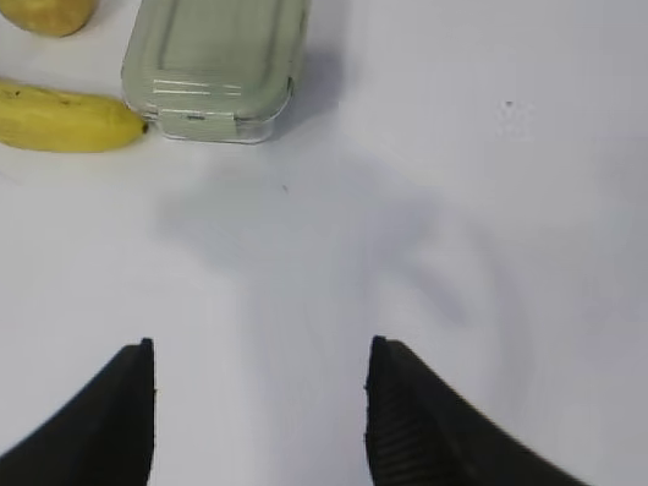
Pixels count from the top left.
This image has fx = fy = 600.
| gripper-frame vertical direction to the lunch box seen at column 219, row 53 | up |
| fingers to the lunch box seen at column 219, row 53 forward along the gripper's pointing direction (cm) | 27 |
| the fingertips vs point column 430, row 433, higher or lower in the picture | higher |
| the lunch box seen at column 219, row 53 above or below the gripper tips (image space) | above |
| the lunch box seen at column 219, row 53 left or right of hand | left |
